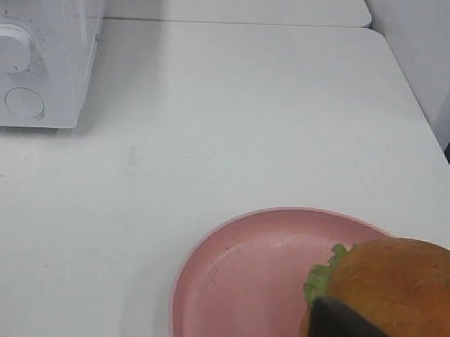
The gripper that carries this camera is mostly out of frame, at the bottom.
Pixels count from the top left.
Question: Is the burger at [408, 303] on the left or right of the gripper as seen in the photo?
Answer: right

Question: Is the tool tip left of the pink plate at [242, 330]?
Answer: yes

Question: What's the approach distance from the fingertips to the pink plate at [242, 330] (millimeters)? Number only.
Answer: 213

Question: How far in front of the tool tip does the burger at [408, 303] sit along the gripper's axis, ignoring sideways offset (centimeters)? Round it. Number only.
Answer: 12

